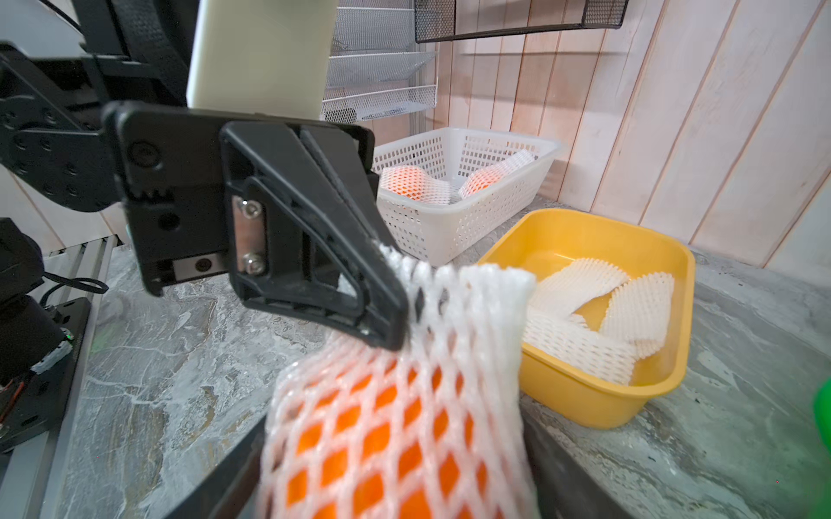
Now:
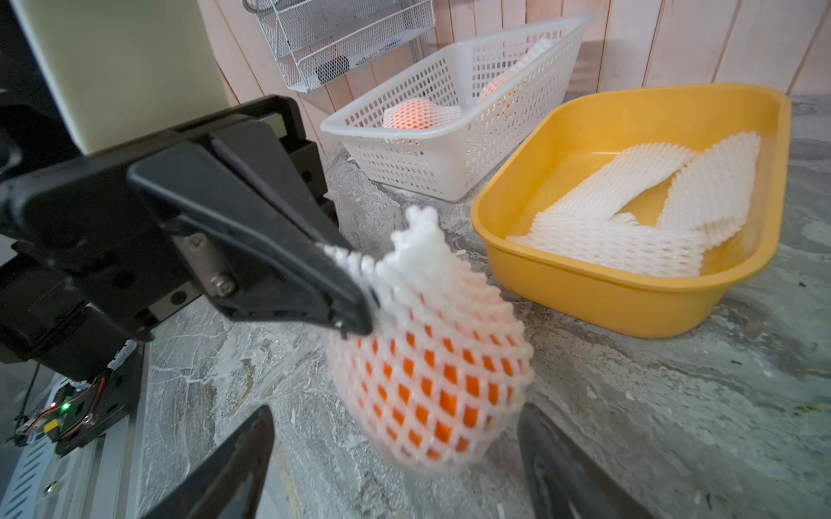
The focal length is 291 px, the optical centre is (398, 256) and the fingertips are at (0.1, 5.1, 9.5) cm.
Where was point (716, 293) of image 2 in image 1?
[642, 401]
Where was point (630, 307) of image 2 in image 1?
[581, 400]
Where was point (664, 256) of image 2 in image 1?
[606, 359]
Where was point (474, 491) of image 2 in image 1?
out of view
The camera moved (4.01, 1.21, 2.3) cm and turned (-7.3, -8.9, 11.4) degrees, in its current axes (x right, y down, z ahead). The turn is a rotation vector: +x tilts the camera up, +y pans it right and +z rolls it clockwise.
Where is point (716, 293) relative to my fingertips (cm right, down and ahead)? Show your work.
In image 1: (642, 401)
Lens distortion: small
Corrected for the turn = (642, 401) rotated by (7.3, 8.9, -11.4) degrees = (741, 317)
Shift in x = 741 - 716 = 25 px
Pixels from centre = 741 - 398 = 343 px
Depth = (focal length · move right - pixels from centre · move ahead) / shift = (291 · 4.01 - 343 · 2.3) / 25 = (1166.91 - 788.9) / 25 = 378.01 / 25 = 15.1 cm
Right of the camera = (x - centre x) · depth / focal length = (716 - 398) · 15.1 / 291 = 16.5 cm
Down from the camera = (y - centre y) · depth / focal length = (293 - 256) · 15.1 / 291 = 1.9 cm
Offset = (right, down, depth) - fingertips = (16.5, 1.9, 15.1) - (0.1, 5.1, 9.5) = (16.4, -3.2, 5.6) cm
Between the fingers? no
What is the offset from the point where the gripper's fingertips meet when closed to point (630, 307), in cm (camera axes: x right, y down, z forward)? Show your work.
In image 1: (581, 400)
Lens distortion: small
Corrected for the turn = (581, 400) rotated by (7.3, 8.9, -11.4) degrees = (664, 326)
Shift in x = 664 - 630 = 34 px
Pixels from centre = 664 - 398 = 266 px
Depth = (focal length · move right - pixels from centre · move ahead) / shift = (291 · 4.01 - 266 · 2.3) / 34 = (1166.91 - 611.8) / 34 = 555.11 / 34 = 16.3 cm
Right of the camera ≈ 13.0 cm
Down from the camera ≈ 2.7 cm
Offset = (right, down, depth) - fingertips = (13.0, 2.7, 16.3) - (0.1, 5.1, 9.5) = (12.9, -2.4, 6.8) cm
Between the fingers? no
